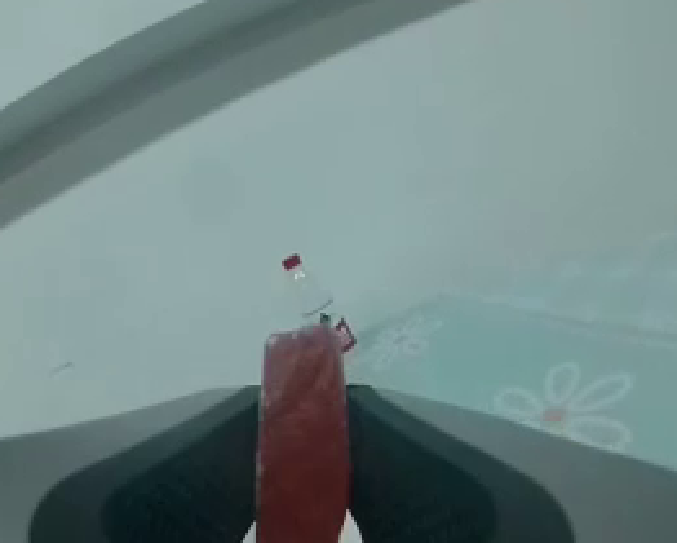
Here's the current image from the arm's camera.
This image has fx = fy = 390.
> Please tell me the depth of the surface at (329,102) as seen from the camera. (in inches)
roughly 33 inches
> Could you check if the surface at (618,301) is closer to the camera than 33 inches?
yes
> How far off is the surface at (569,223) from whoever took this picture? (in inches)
roughly 38 inches
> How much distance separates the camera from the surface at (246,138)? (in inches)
roughly 32 inches
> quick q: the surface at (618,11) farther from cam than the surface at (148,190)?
yes
